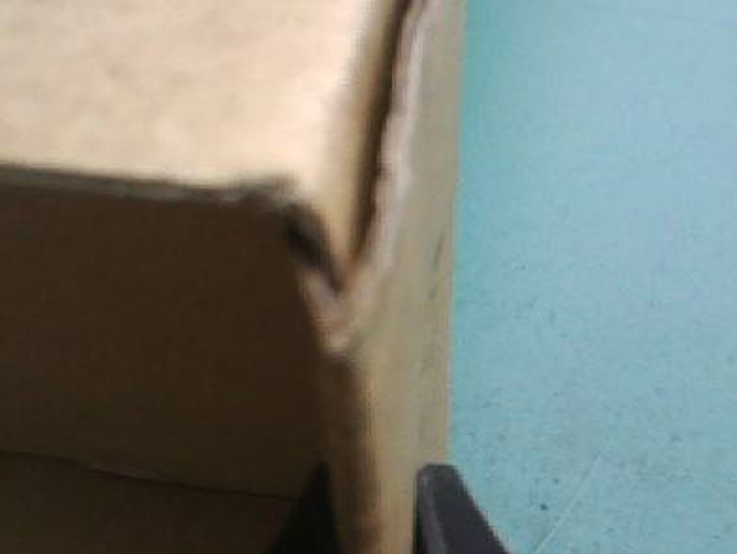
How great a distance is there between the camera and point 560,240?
0.341m

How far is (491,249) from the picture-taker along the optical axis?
33.9cm

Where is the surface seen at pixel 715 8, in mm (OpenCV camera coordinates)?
(159, -123, 430)

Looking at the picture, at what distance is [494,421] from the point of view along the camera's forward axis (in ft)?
0.957

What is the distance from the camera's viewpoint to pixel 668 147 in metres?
0.370

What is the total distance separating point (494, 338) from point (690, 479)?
7.5 cm

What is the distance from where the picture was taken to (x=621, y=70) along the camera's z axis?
15.86 inches

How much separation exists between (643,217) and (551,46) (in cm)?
10.9

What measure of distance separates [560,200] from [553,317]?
0.056 meters

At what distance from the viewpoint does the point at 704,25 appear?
421 mm

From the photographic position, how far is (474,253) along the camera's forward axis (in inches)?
13.32

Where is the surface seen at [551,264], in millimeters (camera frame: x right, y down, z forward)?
(65, -4, 333)

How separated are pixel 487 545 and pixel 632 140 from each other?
0.305 meters

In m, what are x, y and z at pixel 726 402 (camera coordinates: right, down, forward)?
(0.113, 0.039, 0.293)

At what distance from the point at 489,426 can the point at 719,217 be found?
0.127m

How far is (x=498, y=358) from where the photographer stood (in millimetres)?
307

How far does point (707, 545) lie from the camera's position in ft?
0.864
